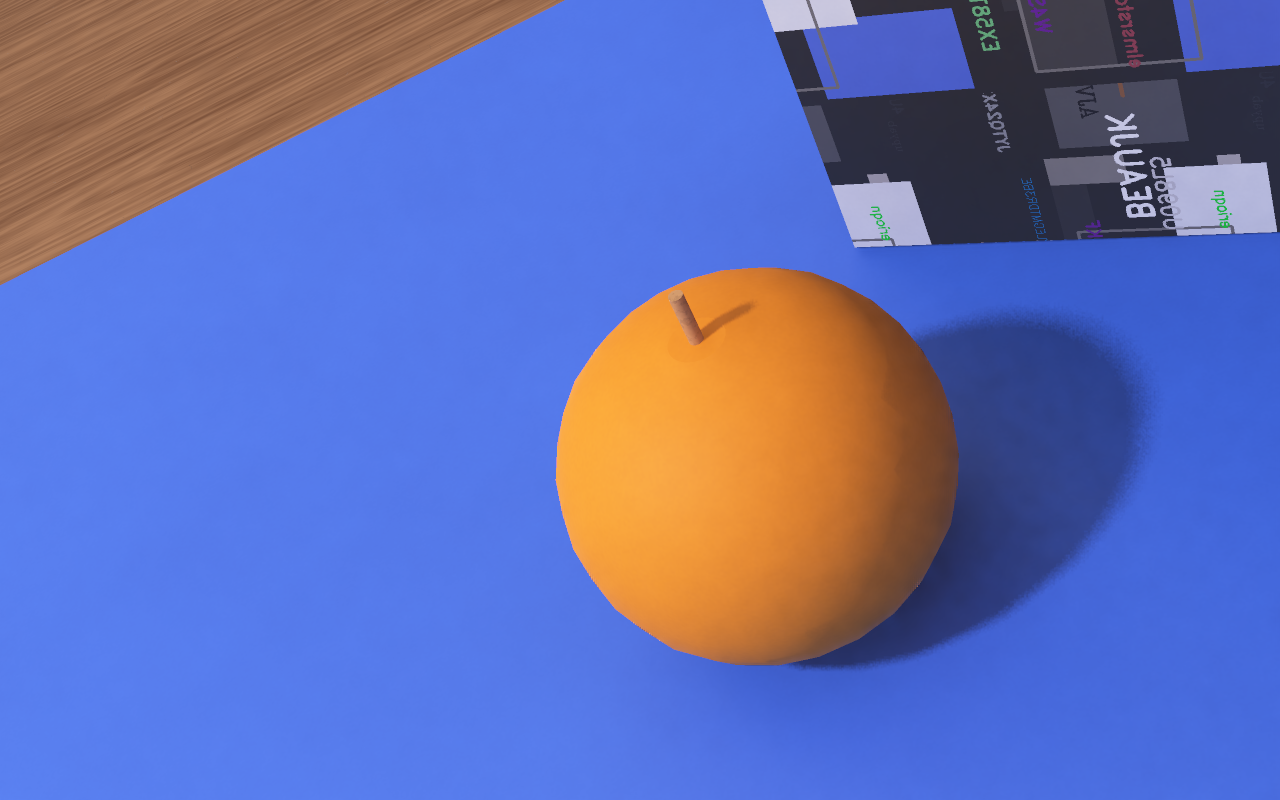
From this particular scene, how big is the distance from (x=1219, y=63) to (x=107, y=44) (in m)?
1.94

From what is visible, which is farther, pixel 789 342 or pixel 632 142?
pixel 632 142

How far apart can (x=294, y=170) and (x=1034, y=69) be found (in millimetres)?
224

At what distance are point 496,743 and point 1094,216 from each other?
0.15 meters

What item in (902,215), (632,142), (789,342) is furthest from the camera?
(632,142)

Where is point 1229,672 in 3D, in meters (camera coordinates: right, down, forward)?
(0.094, 0.043, 0.295)

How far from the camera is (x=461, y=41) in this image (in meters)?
1.83

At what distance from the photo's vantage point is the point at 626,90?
46.3cm

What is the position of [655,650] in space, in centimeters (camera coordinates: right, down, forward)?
(0.3, 4.6, 33.9)

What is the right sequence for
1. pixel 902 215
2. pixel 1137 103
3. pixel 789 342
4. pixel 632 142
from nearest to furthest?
pixel 789 342, pixel 1137 103, pixel 902 215, pixel 632 142

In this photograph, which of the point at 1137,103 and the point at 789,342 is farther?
the point at 1137,103

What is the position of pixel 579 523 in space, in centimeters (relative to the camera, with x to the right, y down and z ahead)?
(-1.0, 2.0, 30.3)

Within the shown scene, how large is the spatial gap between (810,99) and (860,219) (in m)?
0.03

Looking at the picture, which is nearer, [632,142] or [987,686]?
[987,686]

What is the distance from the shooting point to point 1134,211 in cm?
36.0

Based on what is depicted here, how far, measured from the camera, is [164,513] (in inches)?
16.35

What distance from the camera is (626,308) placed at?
0.41m

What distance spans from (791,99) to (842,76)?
8.0 centimetres

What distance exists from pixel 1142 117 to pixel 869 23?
0.05 m

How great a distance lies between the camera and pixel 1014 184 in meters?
0.36

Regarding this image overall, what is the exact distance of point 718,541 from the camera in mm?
286

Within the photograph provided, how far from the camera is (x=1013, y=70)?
34.3cm

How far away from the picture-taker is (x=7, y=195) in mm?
1944
